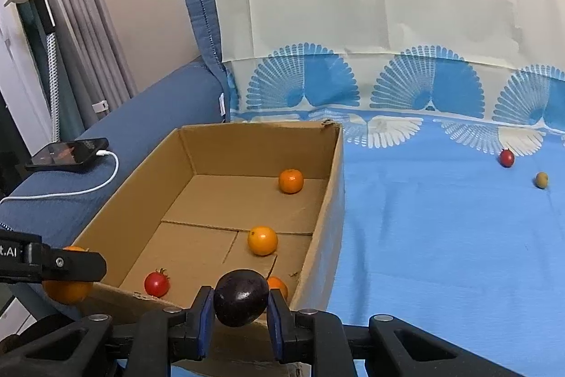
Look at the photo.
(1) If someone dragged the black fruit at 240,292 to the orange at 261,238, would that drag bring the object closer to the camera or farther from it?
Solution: farther
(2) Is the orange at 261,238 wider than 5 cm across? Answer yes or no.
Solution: no
